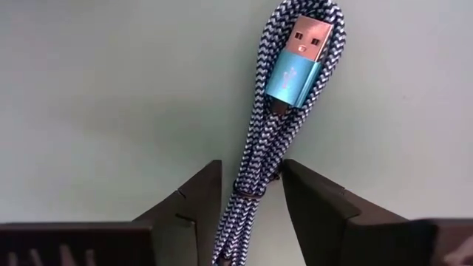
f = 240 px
Input: From where the fingers are now, what move reaches the teal-sleeved plug at (294, 74)? Give all three directions. Measure in cm. Round it.
Output: Right 1 cm / up 4 cm / back 1 cm
